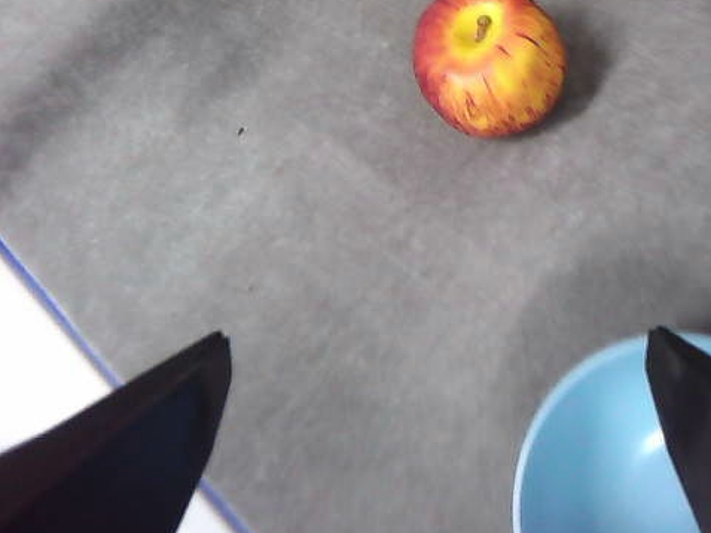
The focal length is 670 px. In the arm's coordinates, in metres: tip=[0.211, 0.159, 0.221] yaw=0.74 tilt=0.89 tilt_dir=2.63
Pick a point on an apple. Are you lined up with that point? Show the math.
Apple: pixel (490, 57)
Where the gripper would land, going straight down: (588, 444)
Gap right in the picture ≈ -0.024 m
Gap up in the picture ≈ 0.164 m
Picture right, in the arm's axes = (cos(yaw), sin(yaw)) = (cos(0.74), sin(0.74)) = (0.738, 0.674)
Picture up, in the arm's axes = (-sin(yaw), cos(yaw)) = (-0.674, 0.738)
Move = gap right * picture right + gap up * picture up = -0.024 * (0.738, 0.674) + 0.164 * (-0.674, 0.738) = (-0.128, 0.105) m
Target = tip + move = (0.211, 0.159) + (-0.128, 0.105) = (0.083, 0.264) m
Length of the move = sqrt((-0.128)^2 + 0.105^2) = 0.166 m
Lined up (within 0.02 m)? 0.166 >= 0.02, so no
